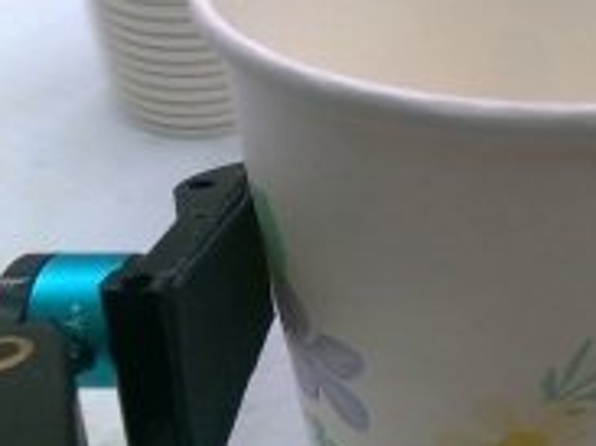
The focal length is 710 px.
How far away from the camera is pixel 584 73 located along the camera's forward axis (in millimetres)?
98

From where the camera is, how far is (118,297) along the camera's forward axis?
7.6 centimetres

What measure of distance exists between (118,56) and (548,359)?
0.725ft

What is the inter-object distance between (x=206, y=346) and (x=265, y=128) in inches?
1.04

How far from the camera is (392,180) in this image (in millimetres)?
62

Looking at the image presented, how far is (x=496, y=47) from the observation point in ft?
0.338

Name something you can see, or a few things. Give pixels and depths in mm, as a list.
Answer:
- paper cup [509, 219]: 60 mm

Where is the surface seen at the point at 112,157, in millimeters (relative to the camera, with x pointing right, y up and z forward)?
(-65, 24, 267)

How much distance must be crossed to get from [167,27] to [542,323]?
20.1cm

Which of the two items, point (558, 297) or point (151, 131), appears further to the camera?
point (151, 131)

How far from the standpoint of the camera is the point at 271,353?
0.203 m

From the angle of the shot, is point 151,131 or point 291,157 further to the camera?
point 151,131

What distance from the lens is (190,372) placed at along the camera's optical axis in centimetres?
7.9

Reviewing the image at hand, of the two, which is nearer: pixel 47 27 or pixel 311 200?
pixel 311 200

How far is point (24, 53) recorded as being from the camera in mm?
321

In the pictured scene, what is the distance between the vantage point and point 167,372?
0.255 feet

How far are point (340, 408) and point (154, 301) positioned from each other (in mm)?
29

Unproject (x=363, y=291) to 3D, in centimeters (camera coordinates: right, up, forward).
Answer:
(0.7, -0.7, 7.3)
